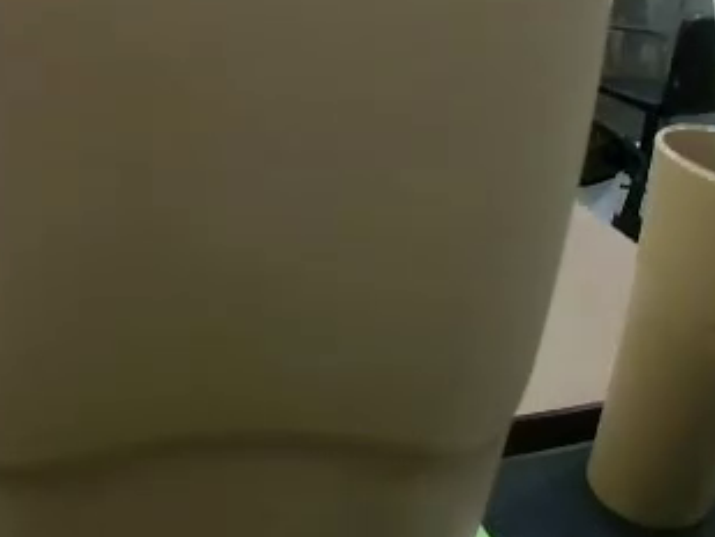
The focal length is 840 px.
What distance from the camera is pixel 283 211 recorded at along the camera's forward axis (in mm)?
64

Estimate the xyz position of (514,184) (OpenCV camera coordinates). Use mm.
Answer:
(13, -7, 68)

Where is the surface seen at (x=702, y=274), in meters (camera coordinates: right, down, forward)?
(0.125, 0.003, 0.286)

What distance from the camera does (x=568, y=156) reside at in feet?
0.235

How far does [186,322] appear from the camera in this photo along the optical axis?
6.6cm

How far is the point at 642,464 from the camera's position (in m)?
0.333

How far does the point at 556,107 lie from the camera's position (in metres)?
0.067

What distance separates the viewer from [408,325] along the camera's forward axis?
7.1 cm

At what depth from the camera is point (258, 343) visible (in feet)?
0.224

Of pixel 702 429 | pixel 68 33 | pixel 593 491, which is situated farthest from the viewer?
pixel 593 491

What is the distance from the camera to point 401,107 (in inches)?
2.42

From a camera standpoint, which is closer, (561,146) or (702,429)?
(561,146)

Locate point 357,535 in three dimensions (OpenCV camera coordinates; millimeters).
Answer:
(1, 27, 82)

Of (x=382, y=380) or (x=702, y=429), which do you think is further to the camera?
(x=702, y=429)

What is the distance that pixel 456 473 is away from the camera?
83 millimetres

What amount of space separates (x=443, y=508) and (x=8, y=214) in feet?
0.172

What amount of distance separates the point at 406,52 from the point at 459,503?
4.9 cm

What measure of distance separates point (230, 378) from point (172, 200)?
1.7 cm

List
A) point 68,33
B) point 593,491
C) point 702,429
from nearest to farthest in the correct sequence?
1. point 68,33
2. point 702,429
3. point 593,491

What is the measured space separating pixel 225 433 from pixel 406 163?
0.028m

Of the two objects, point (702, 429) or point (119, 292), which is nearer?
point (119, 292)
